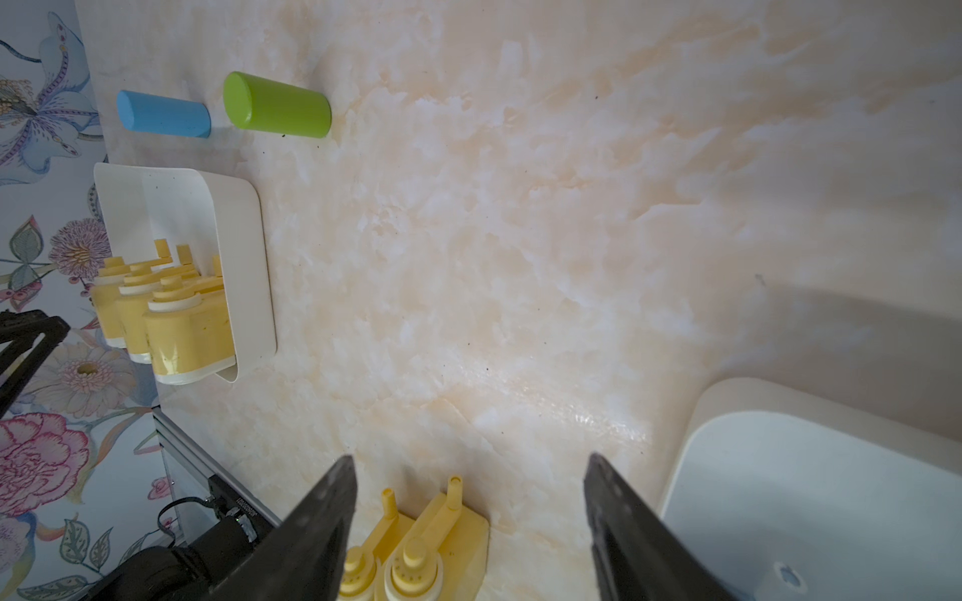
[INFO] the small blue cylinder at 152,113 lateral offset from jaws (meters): left 0.272
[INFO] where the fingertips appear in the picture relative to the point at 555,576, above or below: above
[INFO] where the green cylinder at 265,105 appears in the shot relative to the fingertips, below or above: above
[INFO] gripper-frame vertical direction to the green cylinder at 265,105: up
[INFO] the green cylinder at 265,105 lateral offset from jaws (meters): left 0.126
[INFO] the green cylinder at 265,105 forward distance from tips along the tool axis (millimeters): 166
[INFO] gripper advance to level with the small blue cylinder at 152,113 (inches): 9.8
